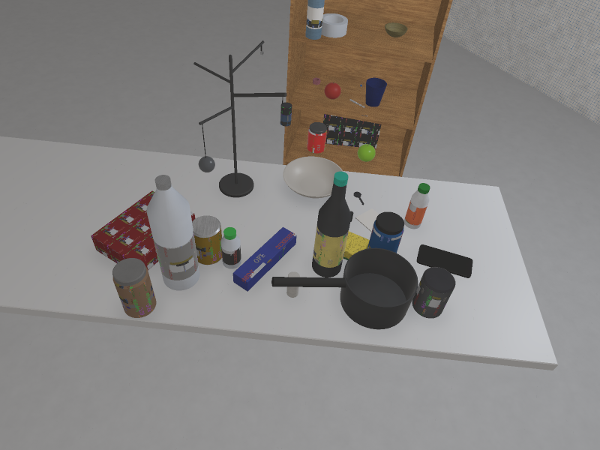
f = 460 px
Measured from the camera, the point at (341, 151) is 224.5 cm away.
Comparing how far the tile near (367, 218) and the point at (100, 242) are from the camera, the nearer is the point at (100, 242).
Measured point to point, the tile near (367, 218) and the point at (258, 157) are 145.4 cm apart.
